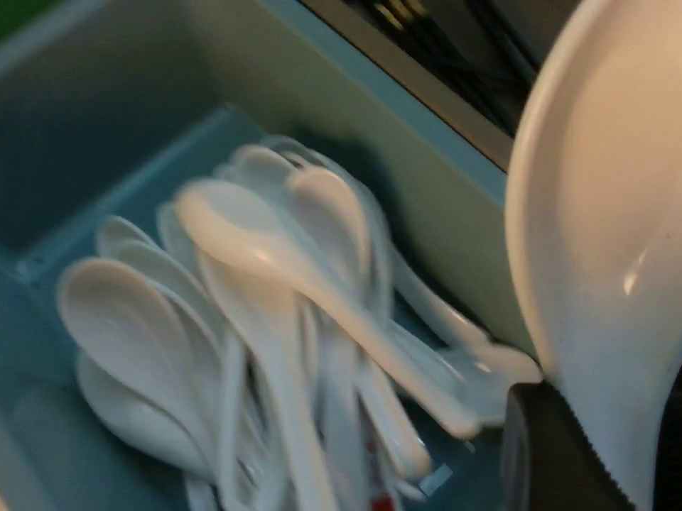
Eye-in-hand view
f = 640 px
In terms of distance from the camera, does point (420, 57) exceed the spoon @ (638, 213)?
Yes.
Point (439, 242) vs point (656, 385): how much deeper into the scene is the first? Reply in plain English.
Along the optical axis, point (439, 242) is offset behind point (656, 385) by 7.8 inches.
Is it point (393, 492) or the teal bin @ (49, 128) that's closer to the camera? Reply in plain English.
Point (393, 492) and the teal bin @ (49, 128) differ in depth, and the closer of them is point (393, 492).
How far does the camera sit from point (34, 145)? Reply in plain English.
As far as I can tell, point (34, 145) is 13.3 inches from the camera.
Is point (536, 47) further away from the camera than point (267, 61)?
Yes.
